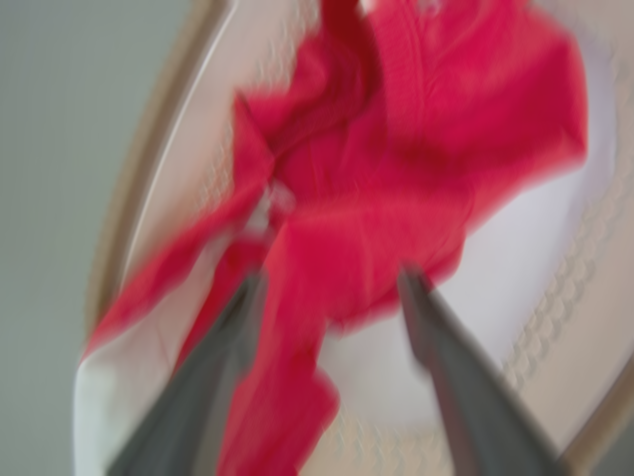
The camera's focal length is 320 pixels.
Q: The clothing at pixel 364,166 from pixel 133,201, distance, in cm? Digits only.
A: 12.1
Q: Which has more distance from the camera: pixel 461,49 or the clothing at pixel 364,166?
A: clothing at pixel 364,166
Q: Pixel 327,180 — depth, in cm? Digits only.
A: 19.2
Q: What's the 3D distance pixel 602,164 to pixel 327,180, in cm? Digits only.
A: 16.4
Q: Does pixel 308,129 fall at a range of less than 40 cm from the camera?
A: Yes
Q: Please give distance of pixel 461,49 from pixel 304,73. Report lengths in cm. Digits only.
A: 8.9
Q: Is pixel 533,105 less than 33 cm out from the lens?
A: Yes
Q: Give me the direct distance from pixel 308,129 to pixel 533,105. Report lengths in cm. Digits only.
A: 11.4
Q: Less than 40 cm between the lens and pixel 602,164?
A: Yes
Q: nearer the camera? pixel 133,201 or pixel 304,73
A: pixel 133,201
